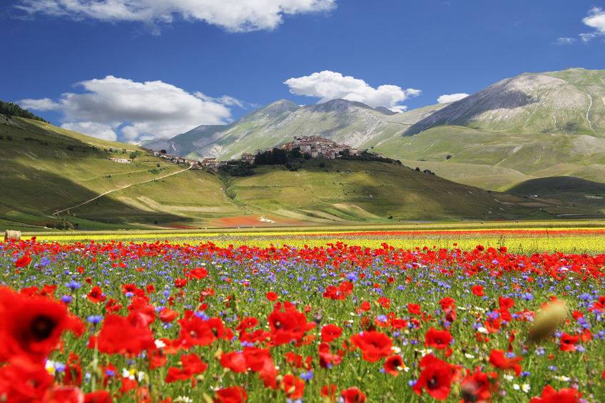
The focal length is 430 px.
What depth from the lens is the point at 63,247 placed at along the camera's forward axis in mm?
19188

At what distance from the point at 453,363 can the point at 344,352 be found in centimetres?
145

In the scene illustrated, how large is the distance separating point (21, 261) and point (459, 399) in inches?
350

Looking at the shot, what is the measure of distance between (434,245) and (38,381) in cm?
3144

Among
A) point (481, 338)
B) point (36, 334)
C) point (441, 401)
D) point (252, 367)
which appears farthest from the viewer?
point (481, 338)

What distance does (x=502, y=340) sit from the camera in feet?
22.7

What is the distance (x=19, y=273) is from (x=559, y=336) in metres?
12.7

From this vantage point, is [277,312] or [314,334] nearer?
[277,312]

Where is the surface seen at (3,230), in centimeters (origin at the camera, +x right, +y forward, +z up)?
(-5156, 7381, -504)

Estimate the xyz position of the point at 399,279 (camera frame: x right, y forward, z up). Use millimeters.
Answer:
(3131, 13875, -2518)

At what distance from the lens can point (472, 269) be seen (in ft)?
43.1

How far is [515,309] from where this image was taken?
31.6ft

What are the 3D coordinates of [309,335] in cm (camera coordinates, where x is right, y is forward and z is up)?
(9, 579, -181)

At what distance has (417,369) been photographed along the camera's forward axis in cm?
506

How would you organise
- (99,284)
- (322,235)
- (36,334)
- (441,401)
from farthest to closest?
(322,235) → (99,284) → (441,401) → (36,334)

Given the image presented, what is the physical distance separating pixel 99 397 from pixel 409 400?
3530mm

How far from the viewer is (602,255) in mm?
17281

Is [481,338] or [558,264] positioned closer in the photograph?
[481,338]

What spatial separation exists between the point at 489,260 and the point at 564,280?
2.57 meters

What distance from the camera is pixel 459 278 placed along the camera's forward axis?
1324 cm

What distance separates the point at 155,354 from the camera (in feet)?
12.0

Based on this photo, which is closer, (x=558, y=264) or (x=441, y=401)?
(x=441, y=401)

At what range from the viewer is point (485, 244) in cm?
3397
